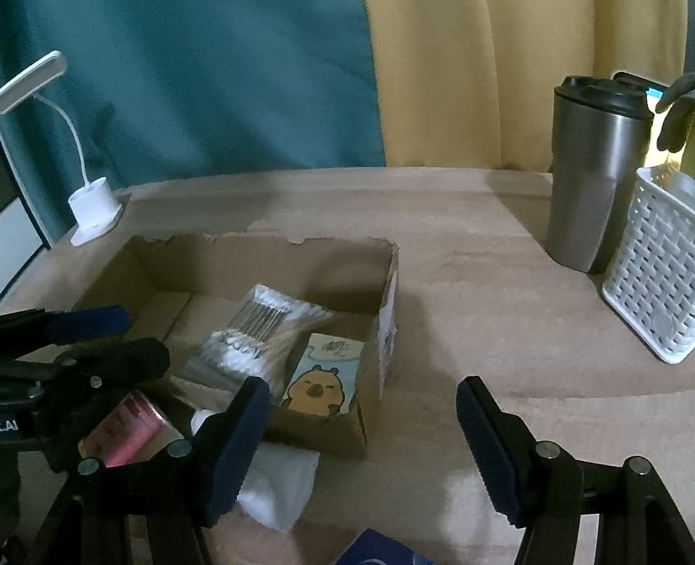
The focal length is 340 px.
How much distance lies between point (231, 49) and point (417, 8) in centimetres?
25.0

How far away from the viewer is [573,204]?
229mm

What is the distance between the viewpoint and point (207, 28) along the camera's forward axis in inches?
13.63

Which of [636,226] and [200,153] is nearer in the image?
[636,226]

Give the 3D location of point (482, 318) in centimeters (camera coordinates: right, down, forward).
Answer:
(10.2, 2.7, 24.4)

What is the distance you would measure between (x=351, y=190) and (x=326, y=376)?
0.979 feet

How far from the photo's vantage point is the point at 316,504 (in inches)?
6.40

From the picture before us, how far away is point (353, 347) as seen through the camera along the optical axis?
20.5 cm

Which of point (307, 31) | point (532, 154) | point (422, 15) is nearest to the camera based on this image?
point (422, 15)

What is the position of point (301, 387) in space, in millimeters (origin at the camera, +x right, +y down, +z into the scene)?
(-27, 60, 188)

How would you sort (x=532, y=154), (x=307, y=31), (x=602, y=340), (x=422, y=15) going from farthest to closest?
(x=532, y=154), (x=307, y=31), (x=422, y=15), (x=602, y=340)

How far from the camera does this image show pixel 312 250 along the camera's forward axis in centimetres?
23.6

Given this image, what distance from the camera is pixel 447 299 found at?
26.5cm

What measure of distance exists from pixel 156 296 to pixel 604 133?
0.42m

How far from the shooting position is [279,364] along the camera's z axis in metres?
0.21

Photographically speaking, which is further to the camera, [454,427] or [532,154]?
[532,154]

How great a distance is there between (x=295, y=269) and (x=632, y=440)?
266 mm

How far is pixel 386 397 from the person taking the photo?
0.688 feet

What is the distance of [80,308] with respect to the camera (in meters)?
0.23

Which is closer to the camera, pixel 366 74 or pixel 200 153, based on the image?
pixel 366 74

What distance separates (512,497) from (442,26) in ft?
1.39

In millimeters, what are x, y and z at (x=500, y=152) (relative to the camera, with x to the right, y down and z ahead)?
(209, -182, 414)

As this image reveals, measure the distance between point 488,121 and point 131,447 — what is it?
487 mm
